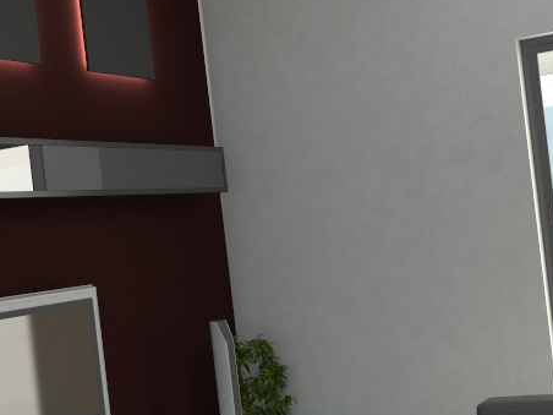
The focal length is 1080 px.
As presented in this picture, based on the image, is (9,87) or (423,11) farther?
(423,11)

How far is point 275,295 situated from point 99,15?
2265 mm

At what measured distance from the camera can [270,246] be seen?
7581 mm

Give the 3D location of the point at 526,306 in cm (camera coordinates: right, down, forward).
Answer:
(157, 62, 674)

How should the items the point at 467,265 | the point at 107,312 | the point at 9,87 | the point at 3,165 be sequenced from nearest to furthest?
the point at 3,165, the point at 9,87, the point at 107,312, the point at 467,265

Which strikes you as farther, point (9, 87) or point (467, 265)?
point (467, 265)

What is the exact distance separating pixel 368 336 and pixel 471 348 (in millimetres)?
720

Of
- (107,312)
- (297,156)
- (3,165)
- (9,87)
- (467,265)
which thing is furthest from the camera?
(297,156)

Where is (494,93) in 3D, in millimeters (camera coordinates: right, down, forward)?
(1378, -718, 6798)

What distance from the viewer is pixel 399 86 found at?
7.10m

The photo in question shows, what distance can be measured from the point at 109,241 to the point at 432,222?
6.78 ft

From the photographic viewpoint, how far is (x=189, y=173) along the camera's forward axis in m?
6.87

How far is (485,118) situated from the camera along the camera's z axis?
6.83 m

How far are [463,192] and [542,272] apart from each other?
2.35ft

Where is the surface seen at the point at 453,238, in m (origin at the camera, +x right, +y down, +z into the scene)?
(1.14, 0.20, 6.95)

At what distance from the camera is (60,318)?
5.79m

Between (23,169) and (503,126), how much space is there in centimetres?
299

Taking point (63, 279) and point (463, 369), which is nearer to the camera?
point (63, 279)

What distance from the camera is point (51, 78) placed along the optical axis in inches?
247

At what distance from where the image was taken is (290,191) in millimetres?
7499

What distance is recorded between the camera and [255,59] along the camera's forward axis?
7.60 m

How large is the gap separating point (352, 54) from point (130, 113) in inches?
60.3

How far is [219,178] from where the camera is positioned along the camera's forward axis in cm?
719
